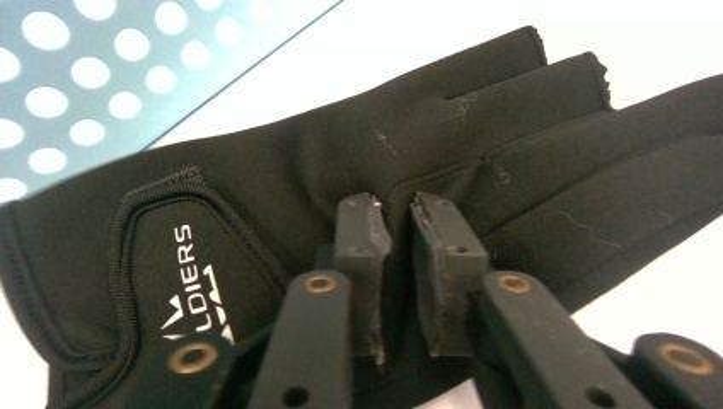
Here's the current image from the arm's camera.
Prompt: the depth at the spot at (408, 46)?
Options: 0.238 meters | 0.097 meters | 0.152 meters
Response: 0.152 meters

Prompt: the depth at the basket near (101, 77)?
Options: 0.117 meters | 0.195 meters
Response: 0.117 meters

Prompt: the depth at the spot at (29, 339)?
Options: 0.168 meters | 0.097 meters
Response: 0.097 meters

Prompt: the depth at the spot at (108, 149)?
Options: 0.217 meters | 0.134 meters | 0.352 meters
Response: 0.134 meters

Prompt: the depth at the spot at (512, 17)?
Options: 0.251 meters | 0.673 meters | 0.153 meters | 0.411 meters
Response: 0.153 meters

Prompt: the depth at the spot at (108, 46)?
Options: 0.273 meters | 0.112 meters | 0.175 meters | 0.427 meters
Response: 0.112 meters

